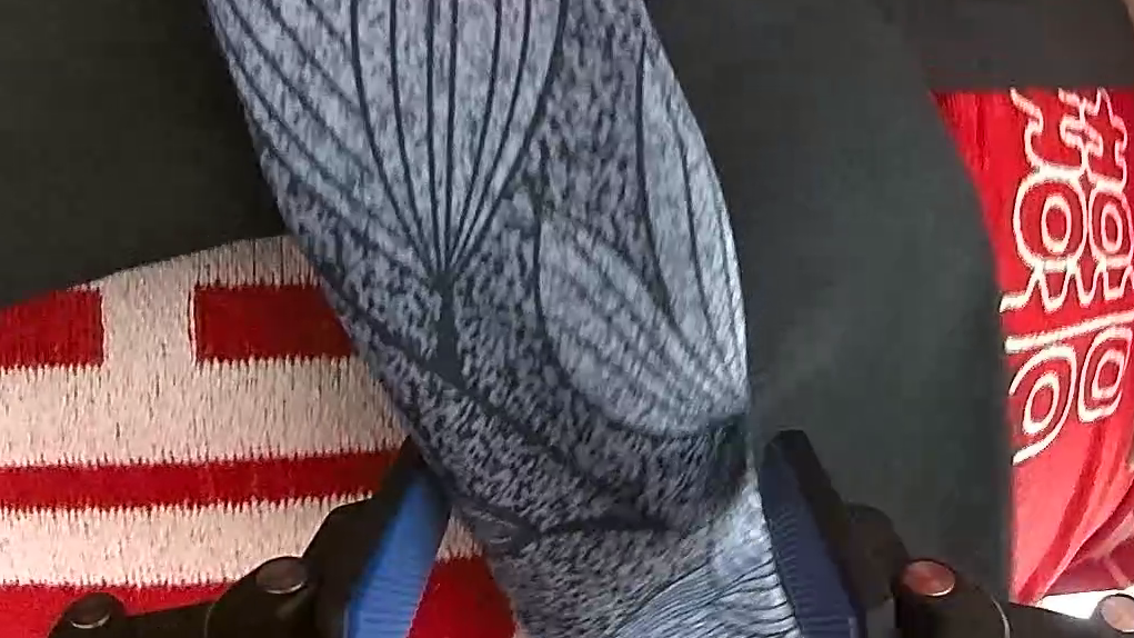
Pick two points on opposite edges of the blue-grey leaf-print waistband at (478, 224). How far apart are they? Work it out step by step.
Actual size ≈ 6.2 cm
Opposite edges: (327, 291), (698, 127)
Apparent size = √((698 − 327)² + (291 − 127)²) = 406 px
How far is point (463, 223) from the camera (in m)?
0.10
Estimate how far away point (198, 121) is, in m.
0.10
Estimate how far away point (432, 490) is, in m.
0.10
